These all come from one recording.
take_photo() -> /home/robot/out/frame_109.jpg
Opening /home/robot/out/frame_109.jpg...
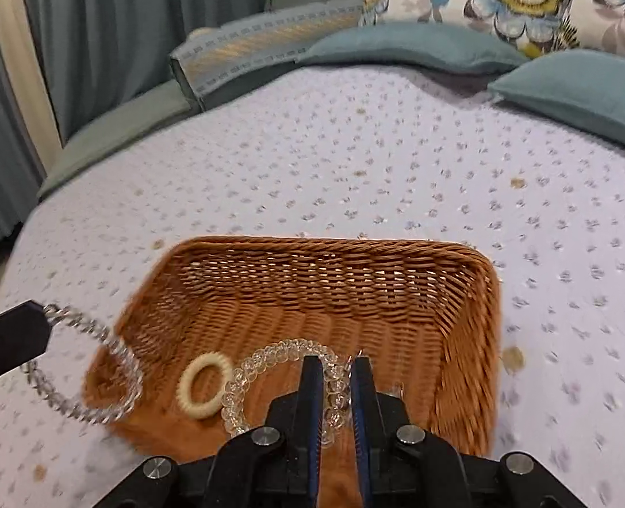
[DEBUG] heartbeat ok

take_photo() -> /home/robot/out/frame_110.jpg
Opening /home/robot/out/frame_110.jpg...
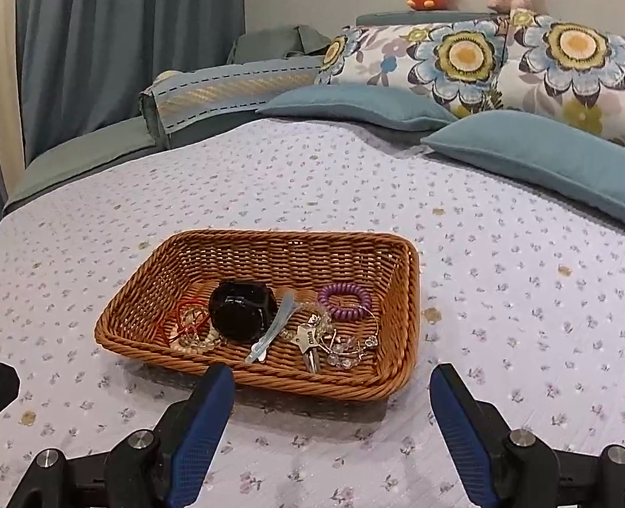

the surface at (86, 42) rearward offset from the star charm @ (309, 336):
127.0 cm
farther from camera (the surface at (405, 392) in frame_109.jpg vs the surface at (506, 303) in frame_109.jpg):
the surface at (506, 303) in frame_109.jpg
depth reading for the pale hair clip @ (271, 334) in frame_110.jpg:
30.9 cm
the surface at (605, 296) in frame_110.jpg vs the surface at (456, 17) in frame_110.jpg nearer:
the surface at (605, 296) in frame_110.jpg
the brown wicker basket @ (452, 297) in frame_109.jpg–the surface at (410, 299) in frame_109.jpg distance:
3.3 cm
